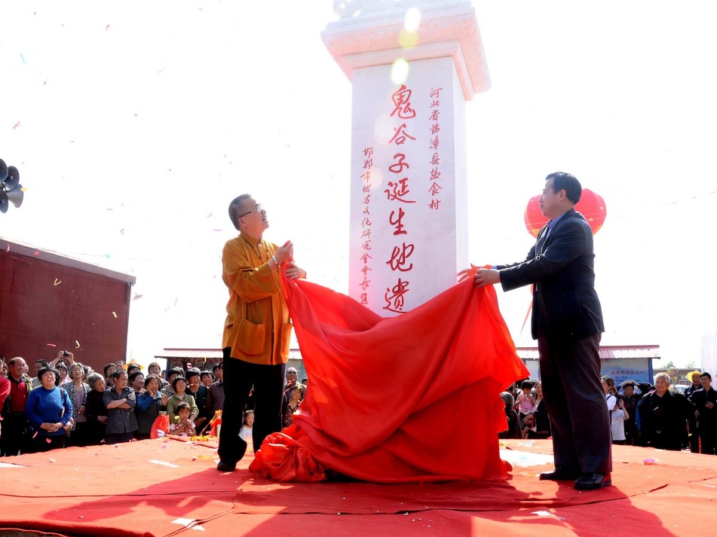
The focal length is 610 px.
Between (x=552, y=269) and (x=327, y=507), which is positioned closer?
(x=327, y=507)

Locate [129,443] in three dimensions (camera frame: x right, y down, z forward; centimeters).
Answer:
(-159, 122, 421)

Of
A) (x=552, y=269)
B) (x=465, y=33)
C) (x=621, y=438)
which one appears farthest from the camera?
(x=621, y=438)

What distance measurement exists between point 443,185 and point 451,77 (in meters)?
0.66

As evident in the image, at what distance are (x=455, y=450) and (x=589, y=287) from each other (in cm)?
101

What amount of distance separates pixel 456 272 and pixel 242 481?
1.58 m

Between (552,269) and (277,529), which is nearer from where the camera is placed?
(277,529)

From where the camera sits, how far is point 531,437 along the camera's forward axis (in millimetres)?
7735

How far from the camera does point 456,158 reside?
11.6ft

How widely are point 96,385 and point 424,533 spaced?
5.69 meters

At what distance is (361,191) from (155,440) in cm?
248

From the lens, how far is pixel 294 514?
1.94 m

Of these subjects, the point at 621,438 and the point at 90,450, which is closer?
the point at 90,450

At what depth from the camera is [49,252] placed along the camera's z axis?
1257 cm

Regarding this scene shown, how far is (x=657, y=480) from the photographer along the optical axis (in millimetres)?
2751

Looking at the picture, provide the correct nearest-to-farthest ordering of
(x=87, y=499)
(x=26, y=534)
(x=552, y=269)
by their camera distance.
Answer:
(x=26, y=534)
(x=87, y=499)
(x=552, y=269)

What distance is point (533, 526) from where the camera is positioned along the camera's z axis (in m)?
1.80

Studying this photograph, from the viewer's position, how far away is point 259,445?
3503 millimetres

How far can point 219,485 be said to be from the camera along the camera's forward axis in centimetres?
248

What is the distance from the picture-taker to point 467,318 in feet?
10.1

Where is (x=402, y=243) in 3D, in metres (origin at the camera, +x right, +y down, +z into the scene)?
(0.25, -0.14, 3.48)

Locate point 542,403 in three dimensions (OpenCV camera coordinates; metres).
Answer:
(2.20, 1.61, 7.31)

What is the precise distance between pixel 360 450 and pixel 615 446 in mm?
2565
